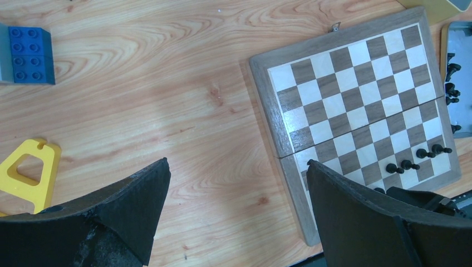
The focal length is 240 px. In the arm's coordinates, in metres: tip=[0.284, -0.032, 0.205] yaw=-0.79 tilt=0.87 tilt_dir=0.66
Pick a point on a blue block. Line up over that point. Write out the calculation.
Blue block: at (33, 67)
Going straight down, the gripper lands at: (217, 143)
Offset right in the image ≈ -0.219 m
Offset up in the image ≈ 0.090 m
Image right, in the arm's axes = (cos(yaw), sin(yaw)) = (cos(-0.79), sin(-0.79)) = (0.704, -0.710)
Image up, in the arm's axes = (-sin(yaw), cos(yaw)) = (0.710, 0.704)
Move = offset right × image right + offset up × image up = -0.219 × (0.704, -0.710) + 0.090 × (0.710, 0.704) = (-0.090, 0.219) m
Goal = tip + move = (0.284, -0.032) + (-0.090, 0.219) = (0.194, 0.187) m
Length of the move = √((-0.090)² + 0.219²) = 0.237 m
Lined up before moving (within 0.02 m)? 0.237 ≥ 0.02, so no
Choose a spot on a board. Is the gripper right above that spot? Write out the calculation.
Board: at (349, 87)
Going straight down, the gripper lands at: (217, 143)
Offset right in the image ≈ 0.188 m
Offset up in the image ≈ 0.084 m
Image right, in the arm's axes = (cos(yaw), sin(yaw)) = (cos(-0.79), sin(-0.79)) = (0.704, -0.710)
Image up, in the arm's axes = (-sin(yaw), cos(yaw)) = (0.710, 0.704)
Move = offset right × image right + offset up × image up = 0.188 × (0.704, -0.710) + 0.084 × (0.710, 0.704) = (0.192, -0.074) m
Goal = tip + move = (0.284, -0.032) + (0.192, -0.074) = (0.476, -0.106) m
Length of the move = √(0.192² + (-0.074)²) = 0.206 m
Lined up (within 0.02 m)? 0.206 ≥ 0.02, so no
